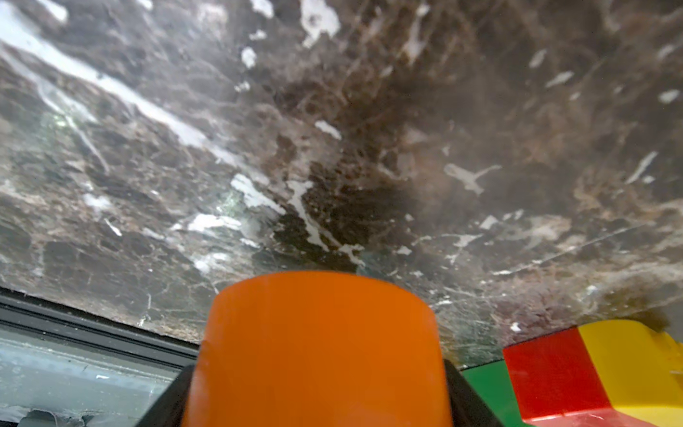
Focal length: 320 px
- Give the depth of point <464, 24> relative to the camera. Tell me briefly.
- Roughly 6.2 cm.
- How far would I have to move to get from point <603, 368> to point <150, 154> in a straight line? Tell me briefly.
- 18.9 cm
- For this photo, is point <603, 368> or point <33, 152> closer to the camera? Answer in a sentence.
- I'd say point <33, 152>.
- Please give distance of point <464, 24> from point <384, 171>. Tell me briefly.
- About 3.8 cm apart.
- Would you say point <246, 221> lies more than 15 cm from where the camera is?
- No.
